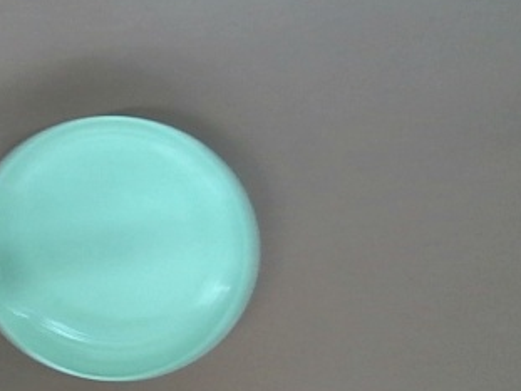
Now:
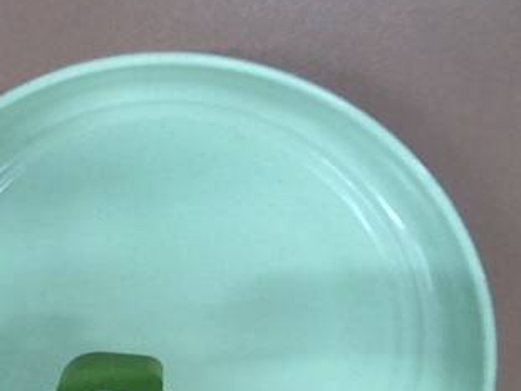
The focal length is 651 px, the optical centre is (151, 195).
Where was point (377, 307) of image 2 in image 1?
[211, 220]
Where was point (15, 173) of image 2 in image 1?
[44, 165]
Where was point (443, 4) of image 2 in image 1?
[231, 84]
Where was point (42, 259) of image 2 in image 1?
[57, 203]
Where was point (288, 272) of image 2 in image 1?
[170, 205]
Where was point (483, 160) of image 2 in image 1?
[255, 152]
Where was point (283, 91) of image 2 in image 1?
[158, 129]
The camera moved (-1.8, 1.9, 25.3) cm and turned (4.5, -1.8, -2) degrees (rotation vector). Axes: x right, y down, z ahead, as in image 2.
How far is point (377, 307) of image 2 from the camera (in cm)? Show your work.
In image 1: (211, 220)
Lens distortion: small
Without the rotation = (211, 220) rotated by (-4.5, 1.8, 2) degrees = (230, 274)
Disparity in x = 230 − 377 = -147 px
Pixels from centre = 230 − 151 = 79 px
Depth = (focal length × move right − pixels from centre × move ahead) ÷ disparity = (651 × (-1.8) − 79 × 25.3) ÷ (-147) = (-1171.8 − 1998.7) ÷ (-147) = -3170.5 ÷ (-147) = 21.6 cm
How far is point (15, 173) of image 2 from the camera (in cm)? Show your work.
In image 1: (44, 165)
Lens distortion: small
Without the rotation = (44, 165) rotated by (-4.5, 1.8, 2) degrees = (65, 213)
Disparity in x = 65 − 15 = 50 px
Pixels from centre = 65 − 151 = -86 px
Depth = (focal length × move right − pixels from centre × move ahead) ÷ disparity = (651 × (-1.8) − (-86) × 25.3) ÷ 50 = (-1171.8 − (-2175.8)) ÷ 50 = 1004 ÷ 50 = 20.1 cm
